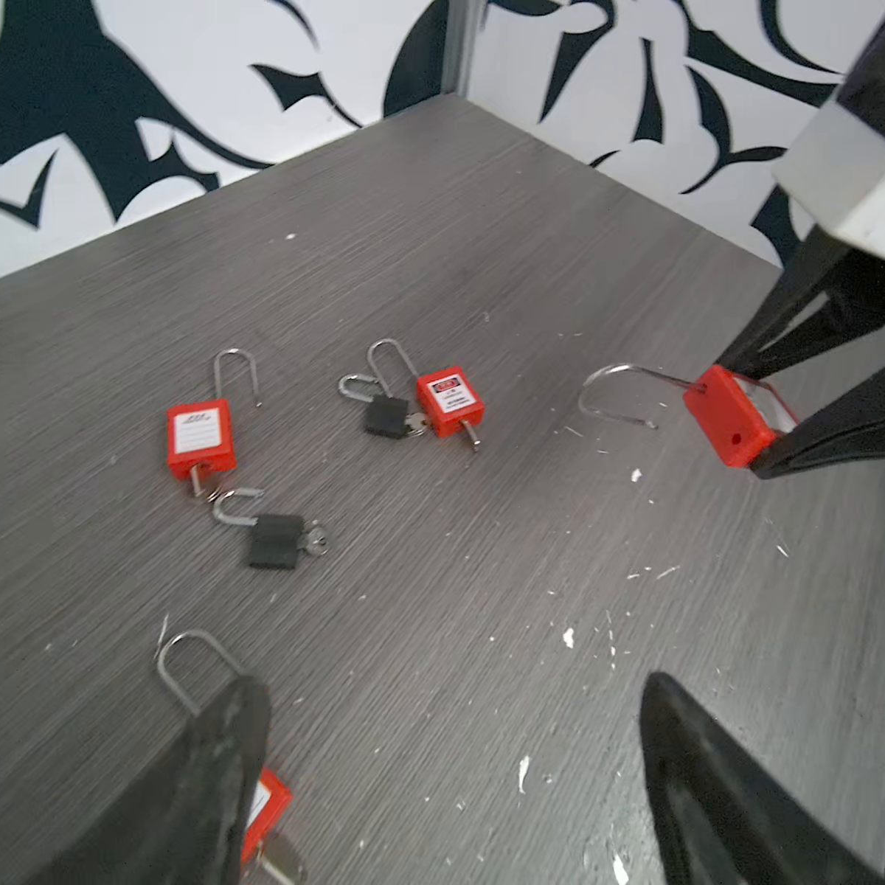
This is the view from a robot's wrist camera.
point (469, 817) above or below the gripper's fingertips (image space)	below
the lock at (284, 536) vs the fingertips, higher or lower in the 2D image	higher
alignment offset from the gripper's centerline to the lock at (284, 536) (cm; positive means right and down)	(-10.0, 11.2)
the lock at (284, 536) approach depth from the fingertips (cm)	18.9
